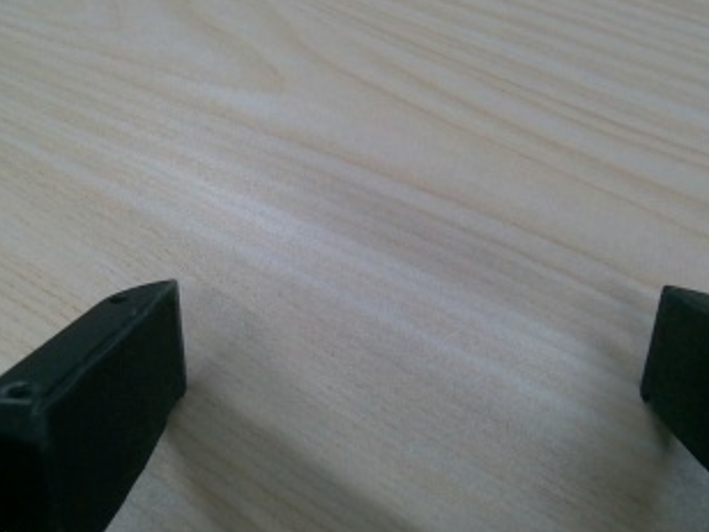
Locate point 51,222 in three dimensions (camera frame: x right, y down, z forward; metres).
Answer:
(-0.071, -0.010, 0.118)

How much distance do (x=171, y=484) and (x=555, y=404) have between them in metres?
0.074

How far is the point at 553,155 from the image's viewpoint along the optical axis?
125 mm

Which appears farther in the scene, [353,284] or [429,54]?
[429,54]

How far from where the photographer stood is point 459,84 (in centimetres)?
13.7

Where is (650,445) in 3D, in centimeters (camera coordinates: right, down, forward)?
(5.6, 3.4, 9.3)

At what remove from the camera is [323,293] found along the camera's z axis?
0.355ft

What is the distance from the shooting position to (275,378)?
10.0 centimetres

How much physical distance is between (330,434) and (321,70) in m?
0.098

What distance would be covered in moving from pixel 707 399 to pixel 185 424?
3.47 inches

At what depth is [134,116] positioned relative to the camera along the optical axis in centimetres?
13.3

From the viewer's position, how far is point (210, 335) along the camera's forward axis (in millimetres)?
104

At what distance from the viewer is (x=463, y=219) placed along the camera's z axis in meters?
0.117

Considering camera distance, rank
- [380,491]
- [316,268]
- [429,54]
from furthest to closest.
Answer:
1. [429,54]
2. [316,268]
3. [380,491]

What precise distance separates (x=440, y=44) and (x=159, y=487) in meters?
0.132

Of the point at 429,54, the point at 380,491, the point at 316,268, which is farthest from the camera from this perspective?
the point at 429,54

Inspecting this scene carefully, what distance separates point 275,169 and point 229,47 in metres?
0.048

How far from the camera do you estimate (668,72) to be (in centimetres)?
13.8

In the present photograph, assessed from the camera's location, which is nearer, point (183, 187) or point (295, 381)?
point (295, 381)

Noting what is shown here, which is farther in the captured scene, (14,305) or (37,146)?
(37,146)

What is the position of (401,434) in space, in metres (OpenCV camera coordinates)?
(0.009, 0.032, 0.095)

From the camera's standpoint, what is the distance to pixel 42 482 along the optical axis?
5.2 cm
